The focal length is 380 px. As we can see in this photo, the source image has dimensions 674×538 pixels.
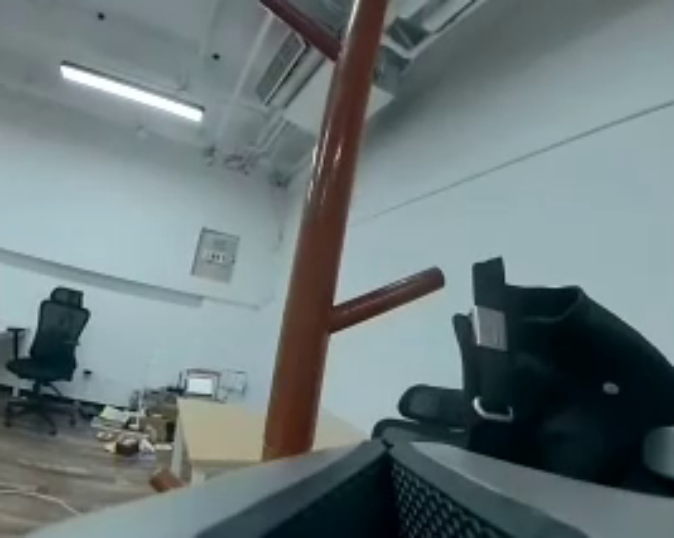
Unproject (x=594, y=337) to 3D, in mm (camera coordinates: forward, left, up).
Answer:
(158, -124, -34)

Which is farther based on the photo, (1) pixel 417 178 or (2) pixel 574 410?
(1) pixel 417 178

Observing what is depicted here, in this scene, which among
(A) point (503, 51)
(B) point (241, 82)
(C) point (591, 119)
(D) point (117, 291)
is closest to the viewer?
(C) point (591, 119)

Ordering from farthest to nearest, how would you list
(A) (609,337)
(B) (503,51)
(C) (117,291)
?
(C) (117,291)
(B) (503,51)
(A) (609,337)

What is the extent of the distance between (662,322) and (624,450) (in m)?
1.221

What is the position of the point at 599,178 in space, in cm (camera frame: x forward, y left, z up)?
(128.0, -104.0, 36.7)

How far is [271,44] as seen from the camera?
2789mm

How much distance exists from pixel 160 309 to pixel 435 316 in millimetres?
3293

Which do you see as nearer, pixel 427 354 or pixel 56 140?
pixel 427 354

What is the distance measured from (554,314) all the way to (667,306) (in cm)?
123.6

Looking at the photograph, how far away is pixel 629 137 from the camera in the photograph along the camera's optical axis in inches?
46.49

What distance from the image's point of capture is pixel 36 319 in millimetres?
3503

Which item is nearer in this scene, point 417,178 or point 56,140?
point 417,178

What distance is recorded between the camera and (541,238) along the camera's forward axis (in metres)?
1.479

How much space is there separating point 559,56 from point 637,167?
2.689 feet

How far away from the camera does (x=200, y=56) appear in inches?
125.20

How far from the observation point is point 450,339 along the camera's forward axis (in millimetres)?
1830

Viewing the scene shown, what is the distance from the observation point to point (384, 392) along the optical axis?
7.200 feet

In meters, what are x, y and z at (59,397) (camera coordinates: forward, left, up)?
(3.478, 2.889, -1.318)

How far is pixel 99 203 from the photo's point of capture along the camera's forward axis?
3.851m

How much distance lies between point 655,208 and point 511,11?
1.664 metres

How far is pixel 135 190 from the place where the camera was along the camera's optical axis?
403.9cm

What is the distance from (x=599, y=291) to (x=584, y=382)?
4.363ft
